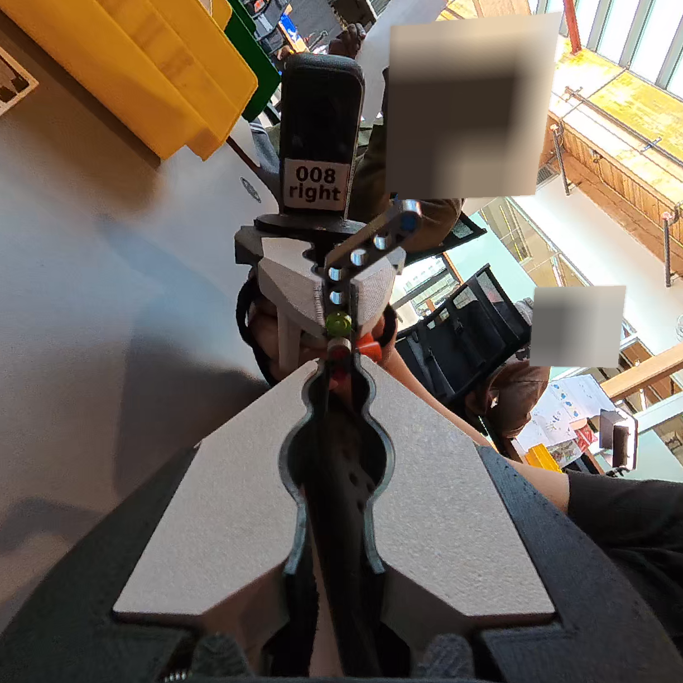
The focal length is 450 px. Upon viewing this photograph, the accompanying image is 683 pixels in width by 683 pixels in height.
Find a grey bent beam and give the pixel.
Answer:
[365, 252]

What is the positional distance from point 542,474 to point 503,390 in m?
1.396

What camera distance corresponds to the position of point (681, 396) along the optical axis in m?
4.743

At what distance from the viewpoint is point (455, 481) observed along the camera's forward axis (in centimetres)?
8.3

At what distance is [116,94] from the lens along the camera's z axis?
0.357m

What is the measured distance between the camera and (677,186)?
4997mm

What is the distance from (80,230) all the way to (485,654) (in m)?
0.268

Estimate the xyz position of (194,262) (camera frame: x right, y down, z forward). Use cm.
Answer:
(-10.7, -5.3, 34.0)

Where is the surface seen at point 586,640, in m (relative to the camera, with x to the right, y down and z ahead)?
(0.033, 0.041, 0.055)

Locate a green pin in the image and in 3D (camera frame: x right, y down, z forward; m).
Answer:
(338,325), at (-0.001, -0.003, 0.140)

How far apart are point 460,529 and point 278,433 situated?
0.144ft

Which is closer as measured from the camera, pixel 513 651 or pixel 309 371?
pixel 513 651

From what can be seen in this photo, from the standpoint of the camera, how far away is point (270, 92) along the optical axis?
675mm

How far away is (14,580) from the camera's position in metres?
0.120

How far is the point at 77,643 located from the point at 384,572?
44 mm

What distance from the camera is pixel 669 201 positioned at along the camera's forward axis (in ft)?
16.055

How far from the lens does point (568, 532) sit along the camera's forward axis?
0.072 meters
